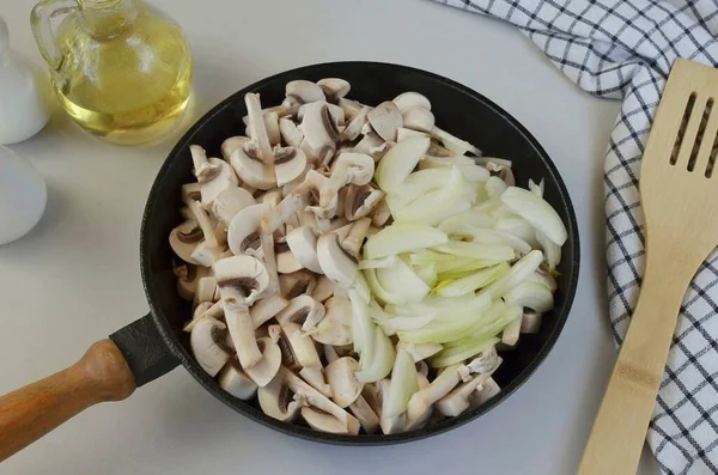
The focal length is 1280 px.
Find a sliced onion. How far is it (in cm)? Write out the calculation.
Location: (402, 239)
Opposite edges: (364, 247), (444, 232)
Size in pixels = √((444 − 364)² + (247 − 232)²) = 81 px
Actual size ≈ 4.8 cm
Depth = focal length × actual size / size in pixels = 1280 × 4.8 / 81 = 75.9 cm
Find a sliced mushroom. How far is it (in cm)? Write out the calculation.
Location: (211, 175)
Opposite edges: (196, 145), (218, 194)
Size in pixels = √((218 − 196)² + (194 − 145)²) = 54 px
Actual size ≈ 3.3 cm
Depth = focal length × actual size / size in pixels = 1280 × 3.3 / 54 = 78.2 cm
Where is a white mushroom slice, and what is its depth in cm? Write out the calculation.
Location: (321, 401)
Opposite edges: (279, 370), (358, 430)
Size in pixels = √((358 − 279)² + (430 − 370)²) = 99 px
Actual size ≈ 5.7 cm
Depth = focal length × actual size / size in pixels = 1280 × 5.7 / 99 = 73.7 cm
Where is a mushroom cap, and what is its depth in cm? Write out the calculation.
Location: (208, 345)
Opposite edges: (204, 318), (214, 375)
Size in pixels = √((214 − 204)² + (375 − 318)²) = 58 px
Actual size ≈ 3.3 cm
Depth = focal length × actual size / size in pixels = 1280 × 3.3 / 58 = 72.8 cm
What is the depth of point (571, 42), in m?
0.93
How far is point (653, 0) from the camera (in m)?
0.93
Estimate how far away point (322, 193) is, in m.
0.77
